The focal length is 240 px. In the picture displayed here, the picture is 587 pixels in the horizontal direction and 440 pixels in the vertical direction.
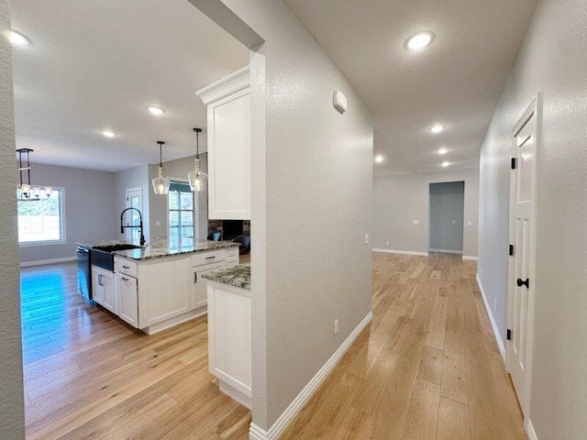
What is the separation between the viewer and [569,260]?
3.39 feet

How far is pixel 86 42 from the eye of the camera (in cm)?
181

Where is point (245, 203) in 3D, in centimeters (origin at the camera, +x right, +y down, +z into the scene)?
(-31, -10, 156)

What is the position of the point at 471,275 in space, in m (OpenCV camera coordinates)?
(3.76, 1.17, 5.15)

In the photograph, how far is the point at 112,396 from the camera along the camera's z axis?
1.81m

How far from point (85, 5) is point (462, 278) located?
20.8 ft

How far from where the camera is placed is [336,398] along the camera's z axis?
70.0 inches

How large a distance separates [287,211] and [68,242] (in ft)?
27.0

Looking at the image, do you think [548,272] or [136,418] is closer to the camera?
[548,272]

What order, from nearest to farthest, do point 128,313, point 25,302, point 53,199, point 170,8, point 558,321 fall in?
point 558,321
point 170,8
point 128,313
point 25,302
point 53,199

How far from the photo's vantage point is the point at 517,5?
1.45 m

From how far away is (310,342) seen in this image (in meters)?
1.80

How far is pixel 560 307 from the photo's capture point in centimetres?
109

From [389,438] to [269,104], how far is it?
2.08 m

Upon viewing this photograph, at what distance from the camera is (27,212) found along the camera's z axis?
6.19 m

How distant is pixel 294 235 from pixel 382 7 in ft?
4.87

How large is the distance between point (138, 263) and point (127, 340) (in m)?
0.83

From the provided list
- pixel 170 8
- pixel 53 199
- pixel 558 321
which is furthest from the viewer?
pixel 53 199

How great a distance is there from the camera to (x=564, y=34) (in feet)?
3.63

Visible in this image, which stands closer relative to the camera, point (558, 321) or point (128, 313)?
point (558, 321)

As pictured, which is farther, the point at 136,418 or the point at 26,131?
the point at 26,131

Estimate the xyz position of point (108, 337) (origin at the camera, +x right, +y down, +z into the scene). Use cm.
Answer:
(-202, 129, 267)

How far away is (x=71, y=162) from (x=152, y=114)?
15.9 ft
